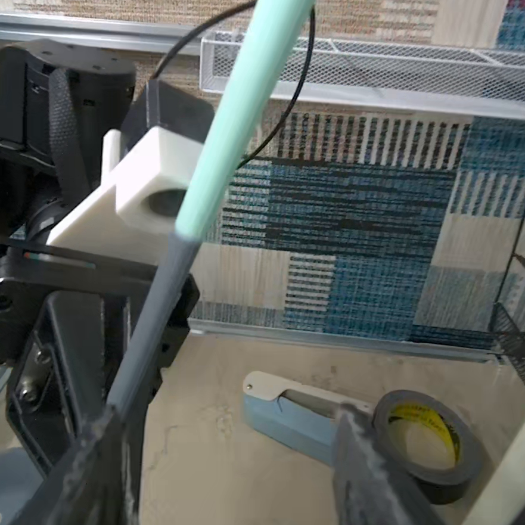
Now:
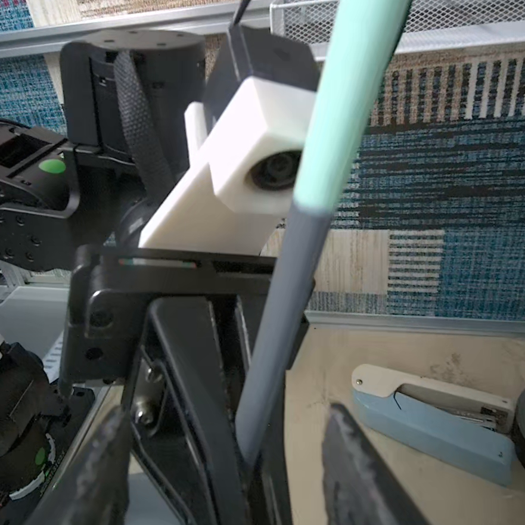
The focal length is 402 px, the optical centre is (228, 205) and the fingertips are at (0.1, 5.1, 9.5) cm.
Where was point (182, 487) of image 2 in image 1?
[53, 454]
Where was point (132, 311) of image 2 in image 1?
[30, 300]
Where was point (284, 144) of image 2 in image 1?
[175, 184]
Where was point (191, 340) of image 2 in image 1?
[80, 329]
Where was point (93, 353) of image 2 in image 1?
out of view
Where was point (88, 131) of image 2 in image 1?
[14, 129]
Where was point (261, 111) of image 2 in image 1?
[159, 156]
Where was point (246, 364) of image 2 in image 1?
[124, 353]
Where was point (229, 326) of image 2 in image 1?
[116, 322]
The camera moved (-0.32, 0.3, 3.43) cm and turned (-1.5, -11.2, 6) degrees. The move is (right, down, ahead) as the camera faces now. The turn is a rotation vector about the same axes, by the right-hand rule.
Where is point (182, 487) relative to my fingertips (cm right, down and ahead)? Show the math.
Match in image 1: (53, 454)
Lens distortion: small
Without the rotation = (53, 454) rotated by (1.5, 11.2, -6) degrees = (166, 438)
Disparity in y = 438 - 487 = -49 px
Pixels from centre = 438 - 205 = 233 px
Depth = (focal length * move down - pixels from centre * move ahead) / disparity = (402 * 0.3 - 233 * 3.43) / (-49) = (120.6 - 799.19) / (-49) = -678.59 / (-49) = 13.8 cm
Right of the camera ~ -1.6 cm
Down from the camera ~ 9.0 cm
Offset = (right, down, depth) - fingertips = (-1.6, 9.0, 13.8) - (0.1, 5.1, 9.5) = (-1.7, 3.9, 4.3) cm
Between the fingers? no
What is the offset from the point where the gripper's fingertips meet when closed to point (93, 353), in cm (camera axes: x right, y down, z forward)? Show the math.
Match in image 1: out of view, so can't triangulate
Depth by eye ~ 15.2 cm
Right of the camera ~ -5.1 cm
Down from the camera ~ 5.2 cm
Offset = (right, down, depth) - fingertips = (-5.1, 5.2, 15.2) - (0.1, 5.1, 9.5) = (-5.2, 0.1, 5.7) cm
Between the fingers? no
